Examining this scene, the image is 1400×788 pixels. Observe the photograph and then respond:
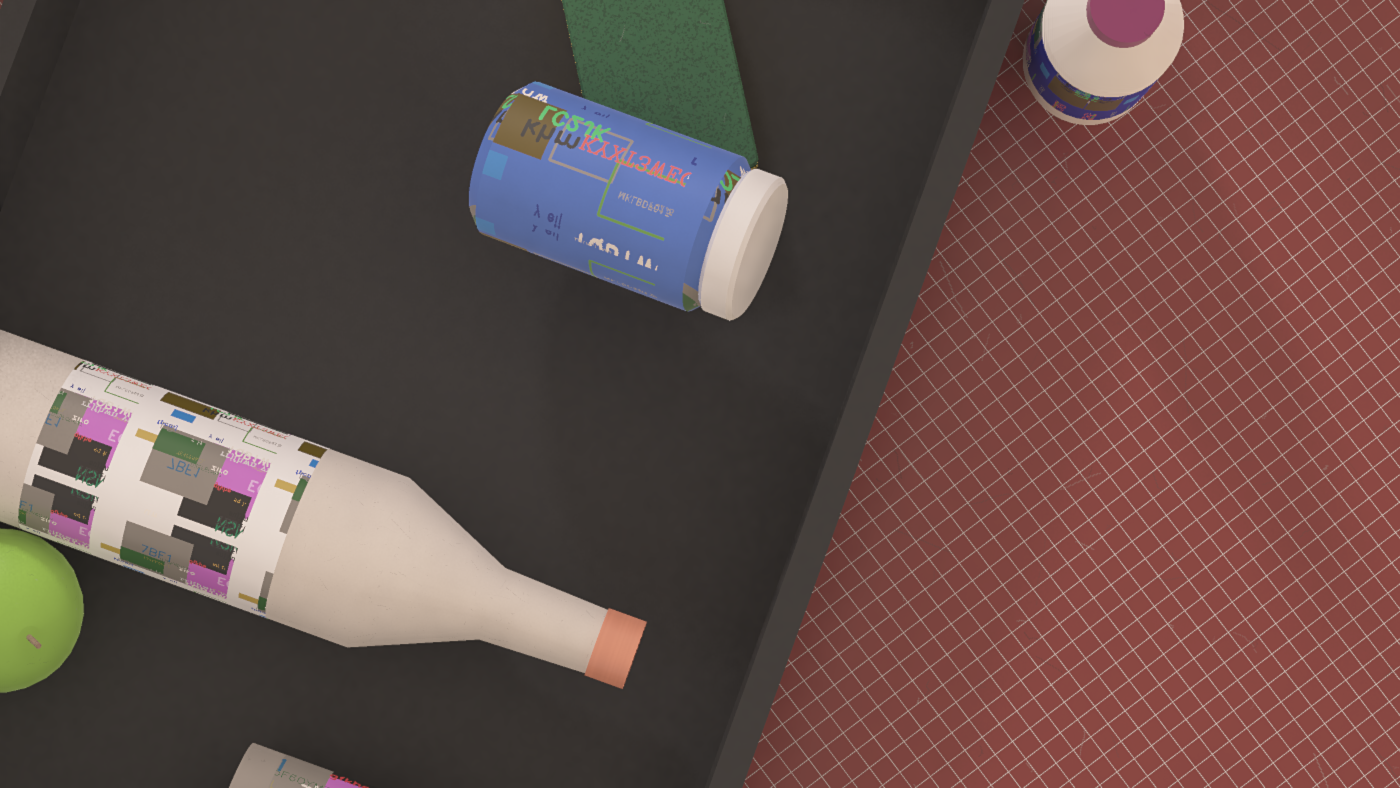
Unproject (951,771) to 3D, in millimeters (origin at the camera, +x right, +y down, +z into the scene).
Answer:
(109, 164, 1427)

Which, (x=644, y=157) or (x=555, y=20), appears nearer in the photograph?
(x=644, y=157)

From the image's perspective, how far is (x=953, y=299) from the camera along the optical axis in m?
1.441

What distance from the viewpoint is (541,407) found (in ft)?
4.705

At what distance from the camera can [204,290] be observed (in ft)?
4.715

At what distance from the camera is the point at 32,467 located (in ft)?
4.453

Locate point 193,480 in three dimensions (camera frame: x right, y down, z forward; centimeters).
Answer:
(-20.8, 3.6, 135.6)

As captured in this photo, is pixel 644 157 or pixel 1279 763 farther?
pixel 1279 763

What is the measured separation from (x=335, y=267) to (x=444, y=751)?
216 millimetres

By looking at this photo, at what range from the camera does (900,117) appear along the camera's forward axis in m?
1.443

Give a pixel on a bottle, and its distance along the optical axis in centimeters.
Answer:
(267, 520), 135.5 centimeters

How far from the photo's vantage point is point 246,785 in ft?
4.487

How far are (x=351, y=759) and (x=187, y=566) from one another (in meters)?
0.121

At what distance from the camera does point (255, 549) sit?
53.37 inches

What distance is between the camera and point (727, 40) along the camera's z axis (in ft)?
4.629

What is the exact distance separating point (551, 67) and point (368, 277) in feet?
0.400

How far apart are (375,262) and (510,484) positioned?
0.373 feet
